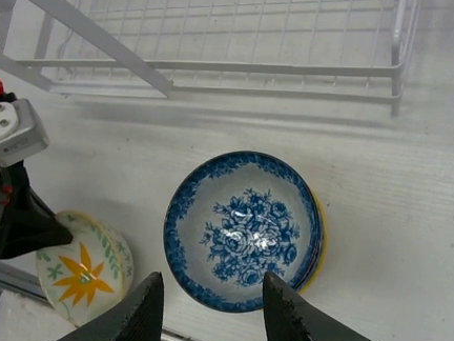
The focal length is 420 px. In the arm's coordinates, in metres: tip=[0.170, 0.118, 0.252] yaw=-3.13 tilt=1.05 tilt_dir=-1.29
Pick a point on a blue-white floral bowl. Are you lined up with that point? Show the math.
Blue-white floral bowl: at (243, 218)
Spot straight below the gripper: (306, 268)
Gap right in the image ≈ -0.058 m
Gap up in the image ≈ 0.041 m
Image right, in the arm's axes = (cos(yaw), sin(yaw)) = (cos(-3.13), sin(-3.13)) = (-1.000, -0.012)
Image up, in the arm's axes = (-sin(yaw), cos(yaw)) = (0.012, -1.000)
Move = gap right × image right + gap up × image up = -0.058 × (-1.000, -0.012) + 0.041 × (0.012, -1.000) = (0.058, -0.040) m
Goal = tip + move = (0.170, 0.118) + (0.058, -0.040) = (0.228, 0.078) m
Distance to move = √(0.058² + (-0.040)²) = 0.070 m
Lined up (within 0.02 m)? 0.070 ≥ 0.02, so no
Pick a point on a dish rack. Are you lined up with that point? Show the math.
Dish rack: at (320, 28)
Spot straight below the gripper: (306, 268)
Gap right in the image ≈ -0.002 m
Gap up in the image ≈ 0.227 m
Image right, in the arm's axes = (cos(yaw), sin(yaw)) = (cos(-3.13), sin(-3.13)) = (-1.000, -0.012)
Image up, in the arm's axes = (-sin(yaw), cos(yaw)) = (0.012, -1.000)
Move = gap right × image right + gap up × image up = -0.002 × (-1.000, -0.012) + 0.227 × (0.012, -1.000) = (0.005, -0.227) m
Goal = tip + move = (0.170, 0.118) + (0.005, -0.227) = (0.175, -0.109) m
Distance to move = √(0.005² + (-0.227)²) = 0.227 m
Lined up (within 0.02 m)? 0.227 ≥ 0.02, so no
